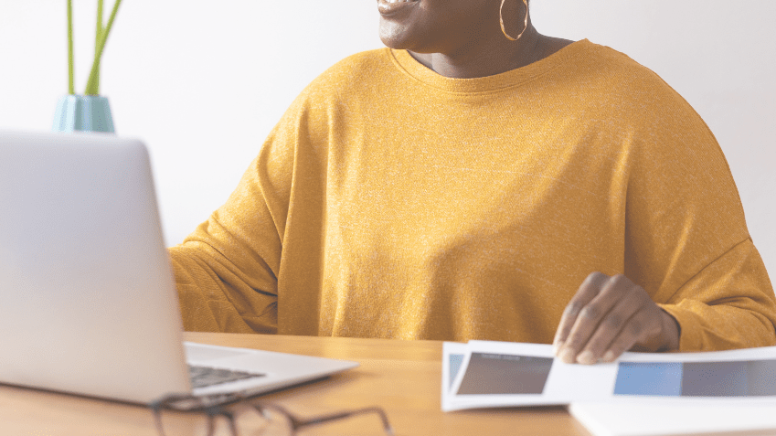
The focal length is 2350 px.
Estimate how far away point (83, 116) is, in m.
2.746
